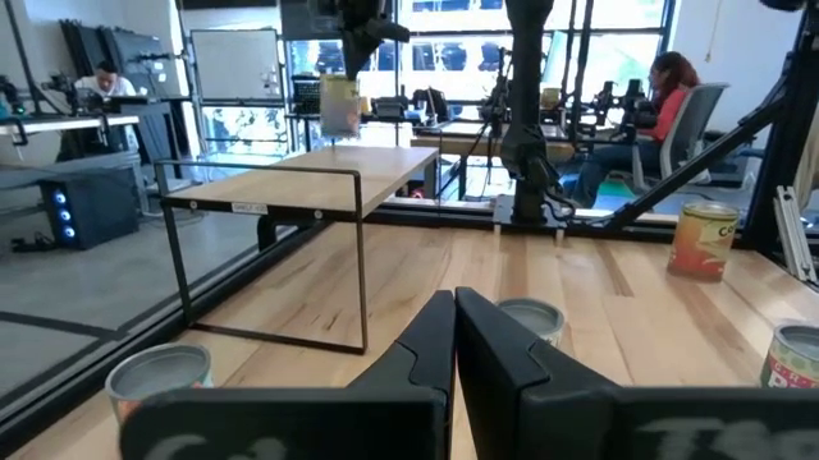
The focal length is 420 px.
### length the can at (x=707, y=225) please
~0.108 m

